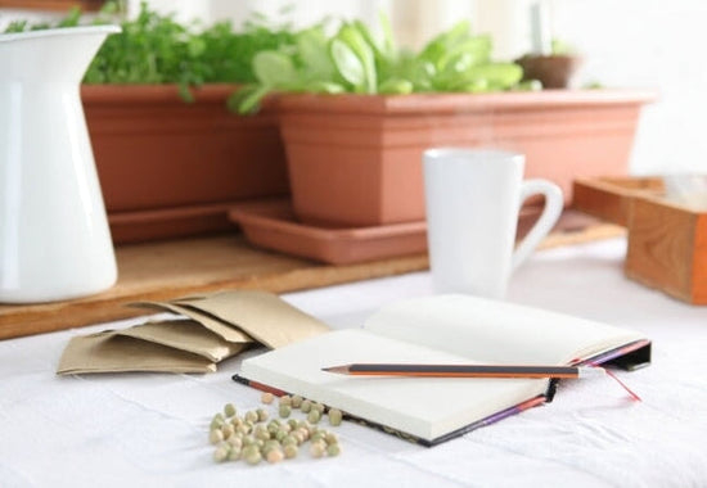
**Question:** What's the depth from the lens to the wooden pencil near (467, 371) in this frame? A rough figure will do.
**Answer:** 86 centimeters

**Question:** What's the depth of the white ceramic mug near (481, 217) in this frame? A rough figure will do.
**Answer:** 108 centimeters

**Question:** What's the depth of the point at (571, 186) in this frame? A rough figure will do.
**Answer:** 137 centimeters

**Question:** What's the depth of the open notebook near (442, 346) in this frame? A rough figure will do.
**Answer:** 94 centimeters

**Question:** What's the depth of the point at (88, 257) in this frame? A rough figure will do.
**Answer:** 106 centimeters

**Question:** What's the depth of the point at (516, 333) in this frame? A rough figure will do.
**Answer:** 92 centimeters

